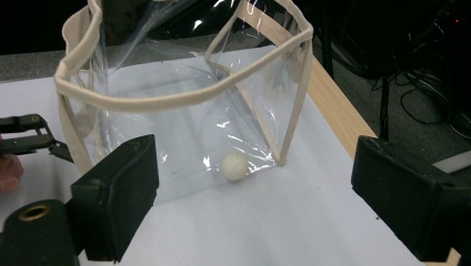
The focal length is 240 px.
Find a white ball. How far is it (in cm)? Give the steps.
Position in the image: (234, 163)
Opposite edges: (234, 151), (234, 180)
Span in the image = 180 − 151 = 29 px
Physical span ≈ 4.4 cm
Distance from the camera = focal length × physical span ÷ span in the image = 240 × 4.4 ÷ 29 = 36.4 cm
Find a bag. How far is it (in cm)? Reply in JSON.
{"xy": [204, 90], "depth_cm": 15.4}
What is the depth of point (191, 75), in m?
0.445
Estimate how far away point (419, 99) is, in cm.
143.6
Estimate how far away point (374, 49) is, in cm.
136.7
